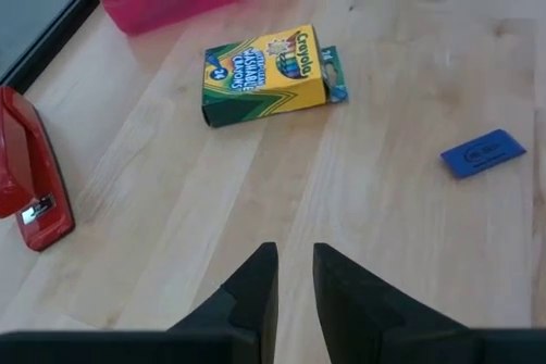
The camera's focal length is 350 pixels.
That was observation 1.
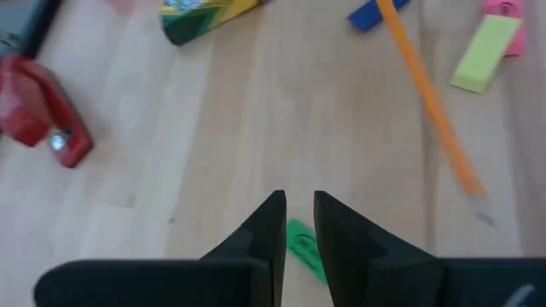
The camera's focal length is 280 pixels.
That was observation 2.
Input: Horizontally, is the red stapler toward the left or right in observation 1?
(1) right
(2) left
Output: 2
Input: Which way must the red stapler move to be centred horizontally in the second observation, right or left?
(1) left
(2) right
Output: 2
